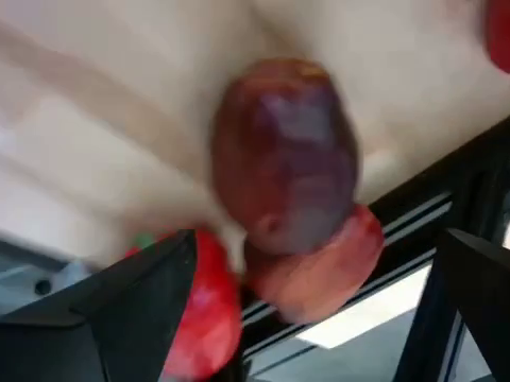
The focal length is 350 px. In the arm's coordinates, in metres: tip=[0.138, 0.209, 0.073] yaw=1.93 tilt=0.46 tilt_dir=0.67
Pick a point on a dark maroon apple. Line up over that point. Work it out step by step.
Dark maroon apple: pixel (282, 141)
Where the gripper would land: (312, 196)
Offset right in the picture ≈ -0.009 m
Offset up in the picture ≈ 0.017 m
Picture right, in the arm's axes = (cos(yaw), sin(yaw)) = (cos(1.93), sin(1.93)) = (-0.352, 0.936)
Picture up, in the arm's axes = (-sin(yaw), cos(yaw)) = (-0.936, -0.352)
Move = offset right · picture right + offset up · picture up = -0.009 · (-0.352, 0.936) + 0.017 · (-0.936, -0.352) = (-0.013, -0.014) m
Target = tip + move = (0.138, 0.209) + (-0.013, -0.014) = (0.125, 0.195) m
Length of the move = √((-0.013)² + (-0.014)²) = 0.019 m
Lined up before moving (within 0.02 m)? 0.019 < 0.02, so yes
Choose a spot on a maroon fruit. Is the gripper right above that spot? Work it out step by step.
Maroon fruit: pixel (308, 282)
Where the gripper would land: (312, 196)
Offset right in the picture ≈ 0.001 m
Offset up in the picture ≈ -0.062 m
Picture right, in the arm's axes = (cos(yaw), sin(yaw)) = (cos(1.93), sin(1.93)) = (-0.352, 0.936)
Picture up, in the arm's axes = (-sin(yaw), cos(yaw)) = (-0.936, -0.352)
Move = offset right · picture right + offset up · picture up = 0.001 · (-0.352, 0.936) + (-0.062) · (-0.936, -0.352) = (0.058, 0.023) m
Target = tip + move = (0.138, 0.209) + (0.058, 0.023) = (0.196, 0.232) m
Length of the move = √(0.058² + 0.023²) = 0.062 m
Lined up (within 0.02 m)? 0.062 ≥ 0.02, so no
